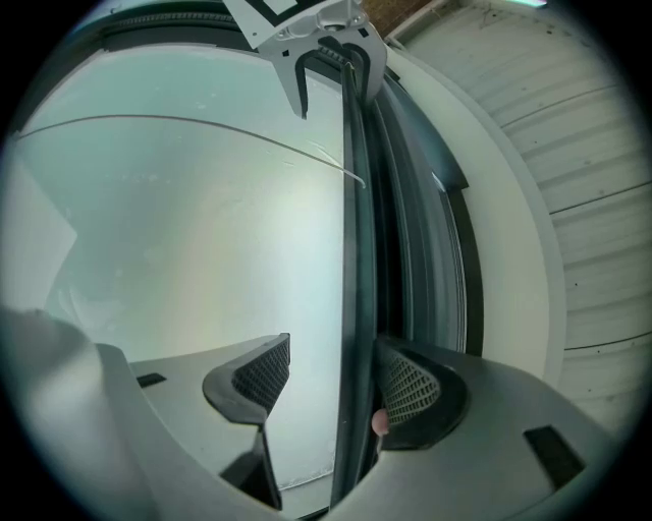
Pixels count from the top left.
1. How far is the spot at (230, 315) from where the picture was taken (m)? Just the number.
0.115
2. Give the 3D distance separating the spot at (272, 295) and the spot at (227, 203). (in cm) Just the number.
10.0
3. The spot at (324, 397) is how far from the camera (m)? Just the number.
0.142
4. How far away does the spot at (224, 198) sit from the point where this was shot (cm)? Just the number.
12.6
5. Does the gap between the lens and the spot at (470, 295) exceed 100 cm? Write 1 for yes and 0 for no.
0
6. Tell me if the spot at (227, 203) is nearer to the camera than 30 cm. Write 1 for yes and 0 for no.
1
